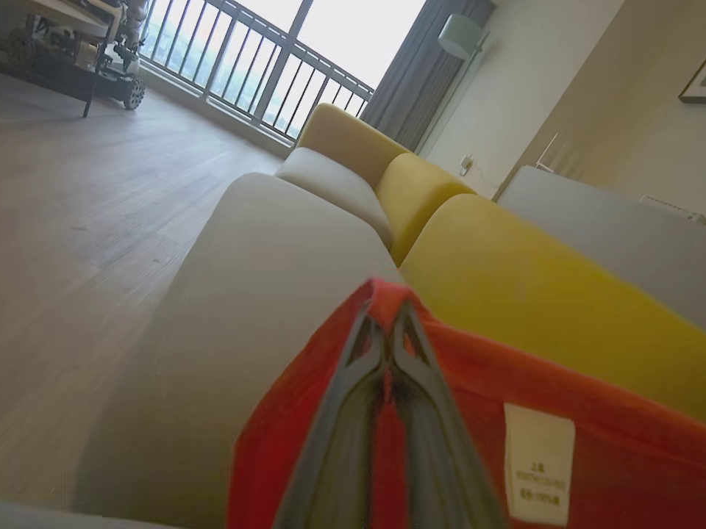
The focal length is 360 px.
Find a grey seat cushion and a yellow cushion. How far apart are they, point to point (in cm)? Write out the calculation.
Grey seat cushion: at (311, 171), depth: about 165.7 cm
Yellow cushion: at (500, 280), depth: about 87.4 cm
Offset across the image: about 75.3 cm
Depth offset = 165.7 - 87.4 = 78.3 cm
Total distance = sqrt(offset across the image^2 + depth offset^2) = sqrt(75.3^2 + 78.3^2) = 108.6 cm
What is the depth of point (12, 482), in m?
0.474
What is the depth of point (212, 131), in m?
2.620
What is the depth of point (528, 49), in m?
1.940
